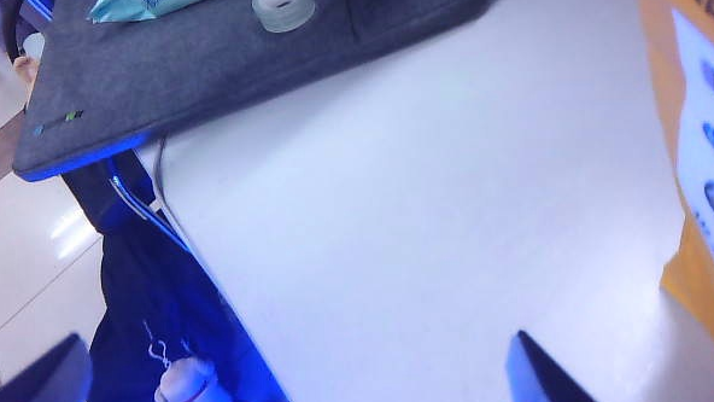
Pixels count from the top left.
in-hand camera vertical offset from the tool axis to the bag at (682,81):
up 3.0 cm
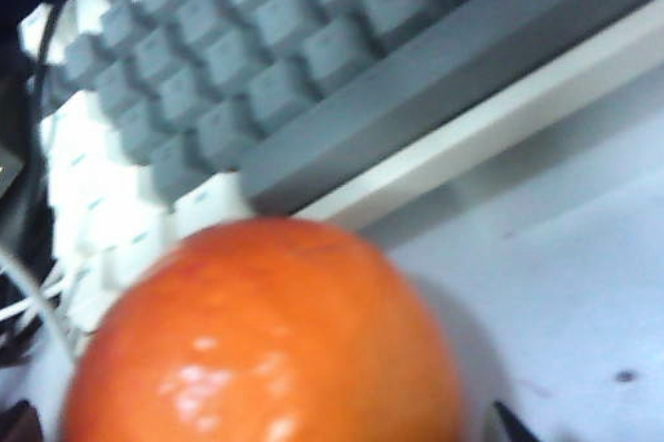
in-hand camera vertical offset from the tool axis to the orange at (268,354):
up 1.6 cm
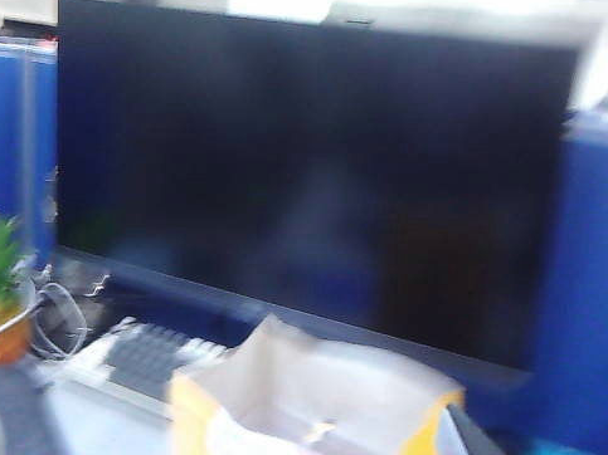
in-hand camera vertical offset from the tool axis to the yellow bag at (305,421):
down 27.6 cm
